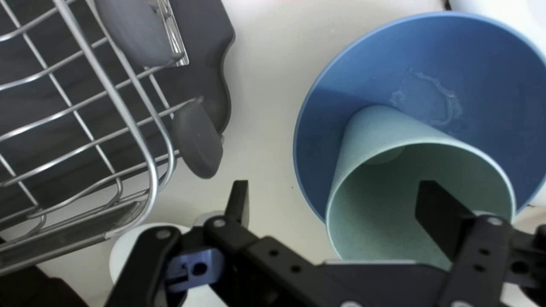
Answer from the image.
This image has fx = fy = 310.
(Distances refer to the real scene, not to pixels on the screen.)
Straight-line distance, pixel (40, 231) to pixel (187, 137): 0.21m.
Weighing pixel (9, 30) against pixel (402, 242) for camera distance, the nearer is pixel (402, 242).
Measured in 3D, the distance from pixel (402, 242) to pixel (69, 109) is 0.28m.
